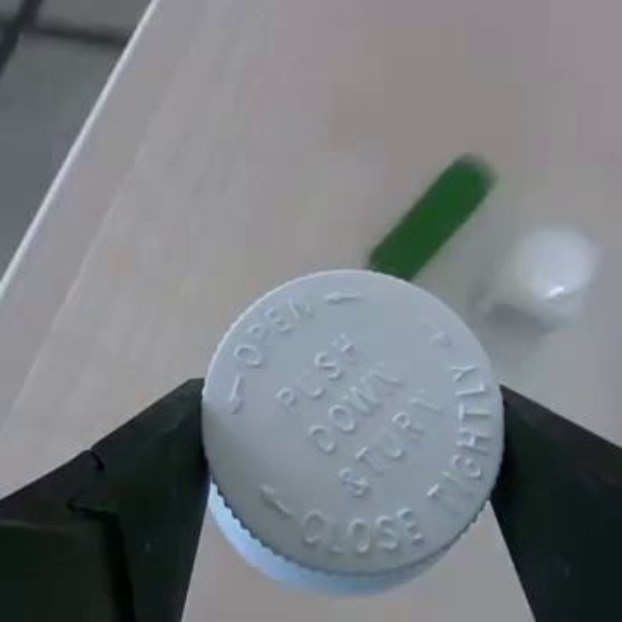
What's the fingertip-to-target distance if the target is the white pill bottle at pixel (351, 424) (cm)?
Estimated at 1.6 centimeters.

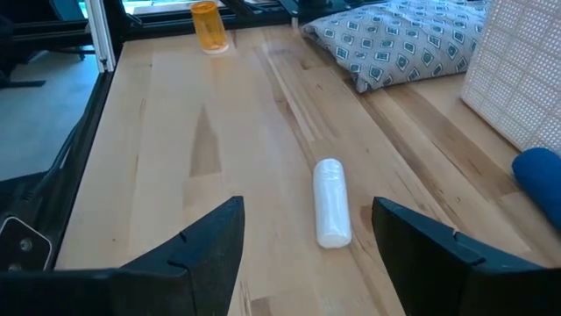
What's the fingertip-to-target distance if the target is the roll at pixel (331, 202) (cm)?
Estimated at 12.1 centimeters.

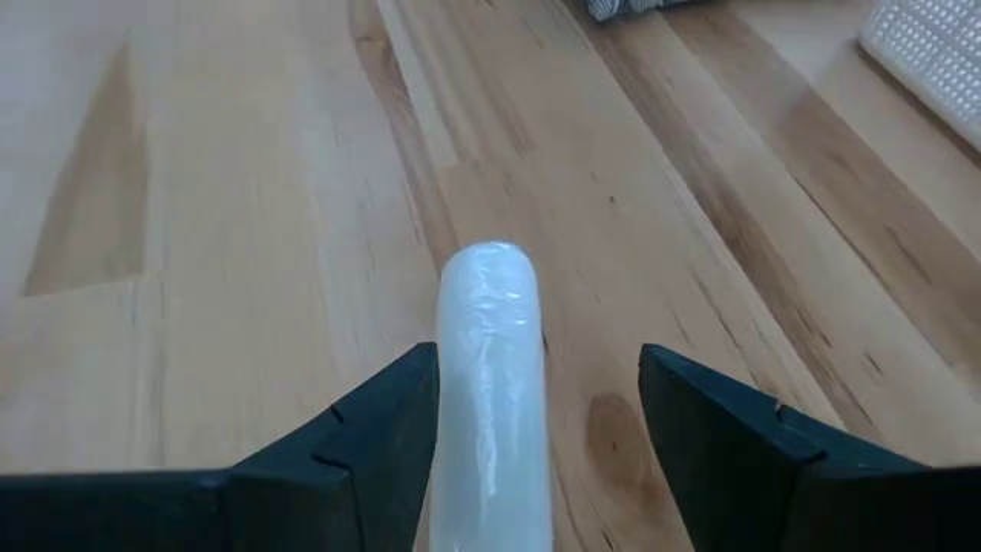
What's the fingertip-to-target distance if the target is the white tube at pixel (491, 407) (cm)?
Estimated at 1.5 centimeters.

